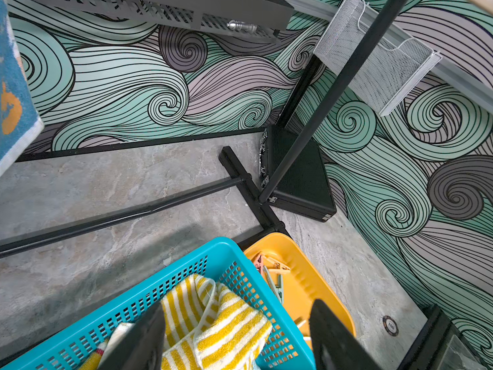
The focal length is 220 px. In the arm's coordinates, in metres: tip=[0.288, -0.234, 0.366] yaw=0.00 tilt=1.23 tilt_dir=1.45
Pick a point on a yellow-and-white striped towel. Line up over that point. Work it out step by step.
Yellow-and-white striped towel: pixel (216, 332)
Spot straight below the gripper: (173, 366)
Error right in the image ≈ 0.043 m
Error up in the image ≈ 0.030 m
Image right, in the arm's axes = (cos(yaw), sin(yaw)) = (cos(0.00), sin(0.00)) = (1.000, 0.000)
Image up, in the arm's axes = (-sin(yaw), cos(yaw)) = (0.000, 1.000)
Move = error right × image right + error up × image up = 0.043 × (1.000, 0.000) + 0.030 × (0.000, 1.000) = (0.043, 0.030) m
Target = tip + move = (0.288, -0.234) + (0.043, 0.030) = (0.331, -0.204) m
Distance to move = √(0.043² + 0.030²) = 0.052 m
Lined up before the move (within 0.02 m)? 0.052 ≥ 0.02, so no
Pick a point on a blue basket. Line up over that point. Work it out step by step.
Blue basket: pixel (218, 260)
Spot straight below the gripper: (173, 366)
Error right in the image ≈ 0.059 m
Error up in the image ≈ 0.150 m
Image right, in the arm's axes = (cos(yaw), sin(yaw)) = (cos(0.00), sin(0.00)) = (1.000, 0.000)
Image up, in the arm's axes = (-sin(yaw), cos(yaw)) = (0.000, 1.000)
Move = error right × image right + error up × image up = 0.059 × (1.000, 0.000) + 0.150 × (0.000, 1.000) = (0.059, 0.150) m
Target = tip + move = (0.288, -0.234) + (0.059, 0.150) = (0.347, -0.084) m
Distance to move = √(0.059² + 0.150²) = 0.161 m
Lined up before the move (within 0.02 m)? 0.161 ≥ 0.02, so no
